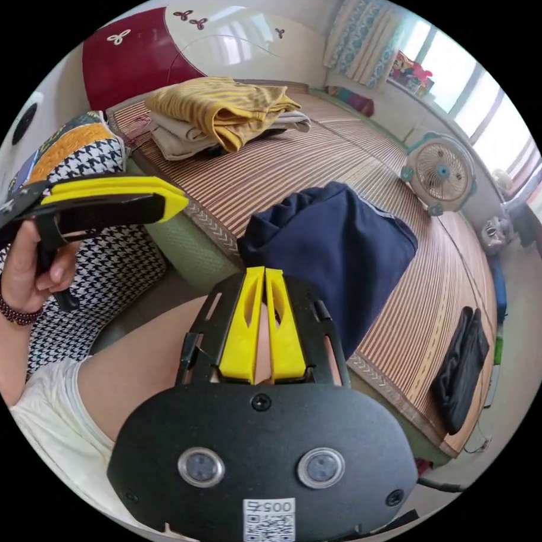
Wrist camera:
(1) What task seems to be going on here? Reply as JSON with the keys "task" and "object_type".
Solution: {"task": "folding and stacking", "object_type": "clothes"}
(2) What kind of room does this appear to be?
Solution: A bedroom
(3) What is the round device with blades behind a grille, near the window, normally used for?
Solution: Blowing air to cool people
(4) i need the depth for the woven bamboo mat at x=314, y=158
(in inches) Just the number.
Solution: 17.0
